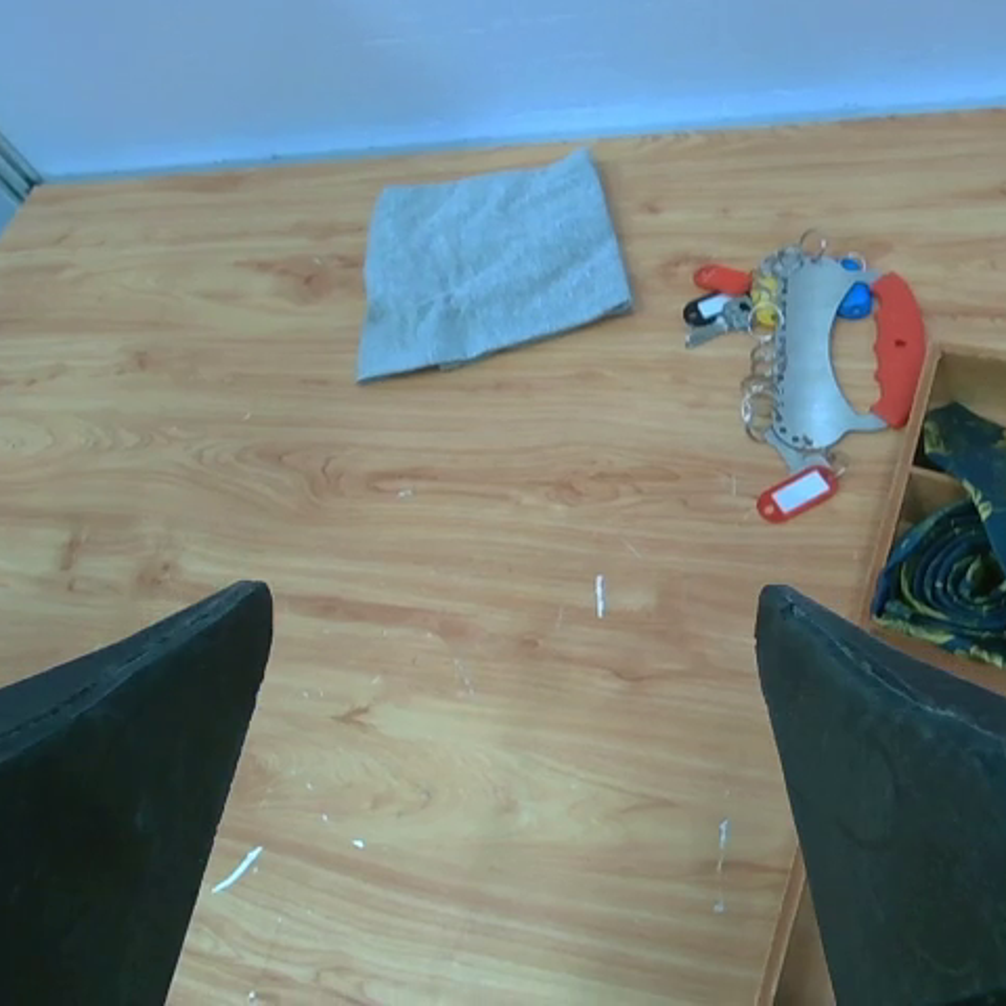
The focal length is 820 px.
> If a box is put right beside the bare silver key at (x=734, y=319) on its left-hand side in the picture, is it horizontally closer to the red handle at (x=902, y=344) than the bare silver key at (x=734, y=319) is?
No.
> For a person facing the camera, which one is on their left, the grey cloth square at (x=489, y=263) or the red tag at (x=814, y=483)?
The red tag.
> Does the bare silver key at (x=734, y=319) appear somewhere other than left of the photo's centre?
Yes.
> Suppose the red tag at (x=814, y=483) gets flicked horizontally so it crosses the whole picture before leaving. Does it go left or right?
Left.
> Suppose you tipped the photo onto its side so its top edge faced right. Which of the red tag at (x=814, y=483) or the grey cloth square at (x=489, y=263) would sit nearer the right edge?
The grey cloth square.
> To keep the grey cloth square at (x=489, y=263) from colliding with the red handle at (x=902, y=344), which sideways direction in the image should it not be moved, right or left?
Right.
